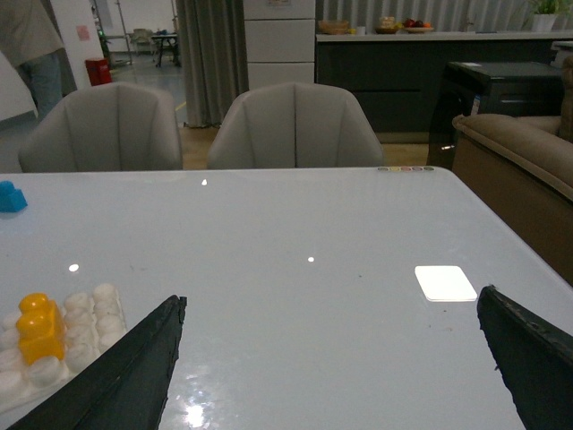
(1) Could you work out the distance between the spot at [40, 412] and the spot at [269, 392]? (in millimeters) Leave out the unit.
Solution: 337
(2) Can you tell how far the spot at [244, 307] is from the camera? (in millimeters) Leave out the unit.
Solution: 474
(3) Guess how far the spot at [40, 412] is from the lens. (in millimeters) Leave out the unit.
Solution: 62
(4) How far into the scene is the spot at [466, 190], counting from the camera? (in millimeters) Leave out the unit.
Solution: 784
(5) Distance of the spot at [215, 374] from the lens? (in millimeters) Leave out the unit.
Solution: 384
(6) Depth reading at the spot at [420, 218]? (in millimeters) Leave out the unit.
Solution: 681
